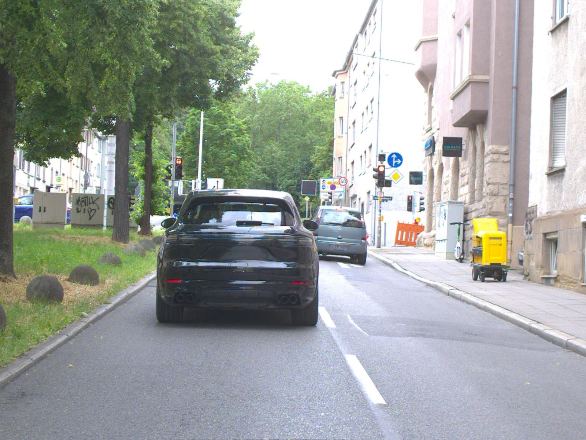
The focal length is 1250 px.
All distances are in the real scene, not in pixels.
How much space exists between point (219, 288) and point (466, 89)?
25.6 m

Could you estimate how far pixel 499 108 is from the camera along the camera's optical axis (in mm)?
35595

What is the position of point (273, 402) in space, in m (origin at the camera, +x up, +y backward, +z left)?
(-1.38, -9.55, 0.15)

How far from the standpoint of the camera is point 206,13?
3054 cm

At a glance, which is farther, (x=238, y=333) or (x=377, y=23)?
(x=377, y=23)

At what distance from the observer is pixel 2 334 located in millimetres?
12047

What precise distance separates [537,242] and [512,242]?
0.94 meters

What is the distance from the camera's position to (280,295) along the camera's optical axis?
46.9 ft

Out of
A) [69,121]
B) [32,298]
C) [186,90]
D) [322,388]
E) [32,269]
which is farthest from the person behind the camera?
[186,90]

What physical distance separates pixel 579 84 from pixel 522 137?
846 cm

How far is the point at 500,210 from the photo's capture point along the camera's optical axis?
3478 cm

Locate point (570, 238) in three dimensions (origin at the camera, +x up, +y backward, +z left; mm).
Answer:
(-382, -26286, -5791)

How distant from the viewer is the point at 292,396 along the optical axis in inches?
391

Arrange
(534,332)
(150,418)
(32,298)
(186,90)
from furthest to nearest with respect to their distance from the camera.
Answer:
(186,90)
(534,332)
(32,298)
(150,418)

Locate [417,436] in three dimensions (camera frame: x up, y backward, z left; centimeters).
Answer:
(-145, -850, -84)

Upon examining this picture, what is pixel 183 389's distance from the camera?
33.1 ft

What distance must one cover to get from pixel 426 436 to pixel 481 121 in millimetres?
29548

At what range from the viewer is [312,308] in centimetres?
1479

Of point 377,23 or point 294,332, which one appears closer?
point 294,332

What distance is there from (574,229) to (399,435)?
18.5m

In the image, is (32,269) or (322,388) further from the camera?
(32,269)

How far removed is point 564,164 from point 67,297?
14.9 metres

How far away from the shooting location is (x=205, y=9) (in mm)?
30584
